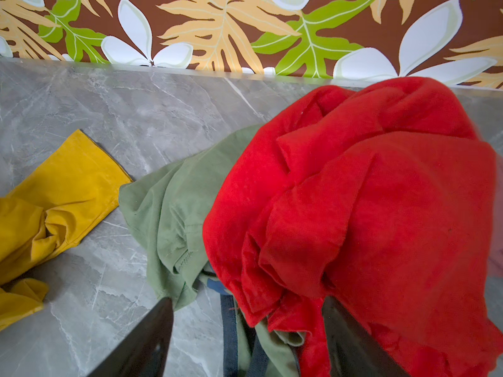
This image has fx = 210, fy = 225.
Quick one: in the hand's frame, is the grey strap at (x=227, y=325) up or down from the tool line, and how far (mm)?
125 mm down
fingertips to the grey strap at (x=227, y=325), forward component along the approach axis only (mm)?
70 mm
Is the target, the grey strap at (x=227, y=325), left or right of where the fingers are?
left
